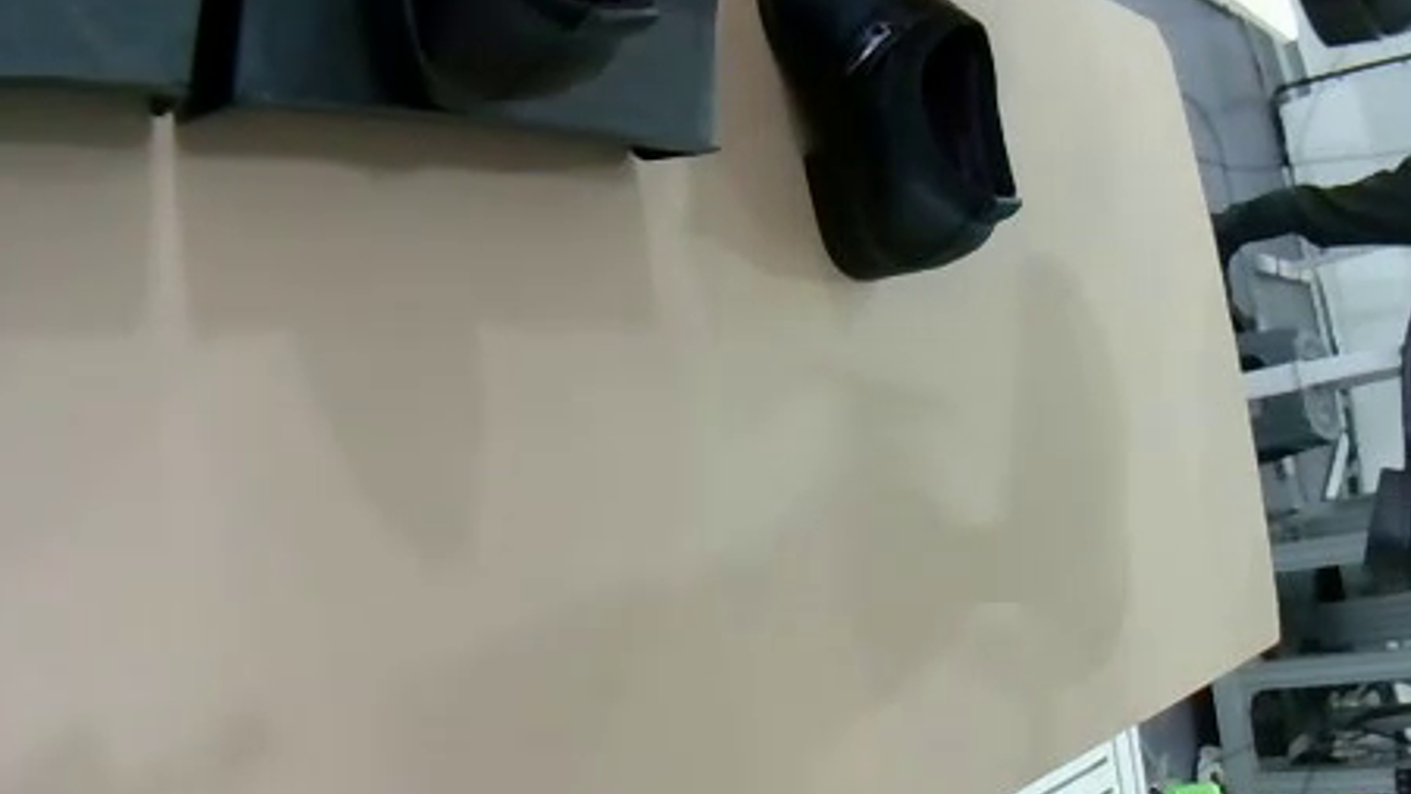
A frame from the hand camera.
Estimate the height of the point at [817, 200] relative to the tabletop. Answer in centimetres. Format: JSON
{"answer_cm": 0.0}
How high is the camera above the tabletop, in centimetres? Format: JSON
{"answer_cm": 40.3}
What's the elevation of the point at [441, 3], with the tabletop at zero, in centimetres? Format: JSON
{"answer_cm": 11.5}
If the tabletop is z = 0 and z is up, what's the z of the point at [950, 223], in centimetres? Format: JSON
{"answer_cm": 7.4}
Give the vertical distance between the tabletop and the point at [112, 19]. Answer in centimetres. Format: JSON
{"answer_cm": 6.8}
